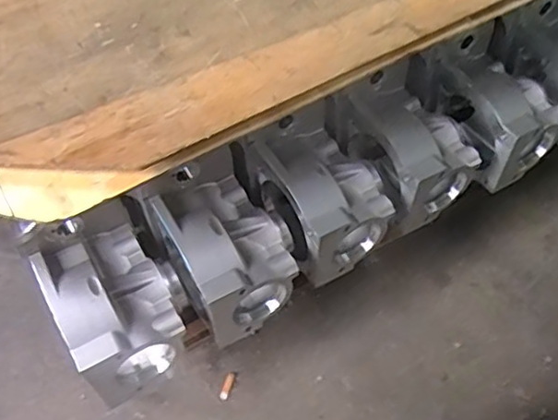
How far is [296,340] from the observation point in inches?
39.86

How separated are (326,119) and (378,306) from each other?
0.346 m

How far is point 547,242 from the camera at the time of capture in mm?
1105

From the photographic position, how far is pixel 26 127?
0.620m

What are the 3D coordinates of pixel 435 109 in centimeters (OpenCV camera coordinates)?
(24.1, -15.5, 95.4)

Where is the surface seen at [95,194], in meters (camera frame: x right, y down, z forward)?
(-0.179, -0.015, 0.596)

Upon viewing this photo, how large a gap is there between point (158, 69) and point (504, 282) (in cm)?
71.2

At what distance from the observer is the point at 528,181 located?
1.166 m

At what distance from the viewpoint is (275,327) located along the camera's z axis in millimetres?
1031

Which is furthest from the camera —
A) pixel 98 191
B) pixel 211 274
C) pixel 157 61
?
pixel 211 274

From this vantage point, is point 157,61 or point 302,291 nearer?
point 157,61

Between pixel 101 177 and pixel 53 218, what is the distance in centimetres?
6.1

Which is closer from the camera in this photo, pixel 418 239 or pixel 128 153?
pixel 128 153

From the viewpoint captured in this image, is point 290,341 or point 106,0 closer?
point 106,0

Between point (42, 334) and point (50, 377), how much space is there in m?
0.077

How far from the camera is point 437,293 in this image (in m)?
1.056

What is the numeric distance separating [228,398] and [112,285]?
313 mm

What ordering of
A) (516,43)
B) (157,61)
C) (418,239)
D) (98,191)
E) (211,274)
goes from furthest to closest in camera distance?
(418,239) → (516,43) → (211,274) → (157,61) → (98,191)

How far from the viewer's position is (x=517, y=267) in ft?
3.549

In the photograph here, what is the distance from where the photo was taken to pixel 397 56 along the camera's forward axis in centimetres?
67.8

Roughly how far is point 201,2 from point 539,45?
0.575 m

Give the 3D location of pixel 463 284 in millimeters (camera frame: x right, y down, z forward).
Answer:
(316, 128, 1064)

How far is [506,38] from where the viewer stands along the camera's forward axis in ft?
3.200
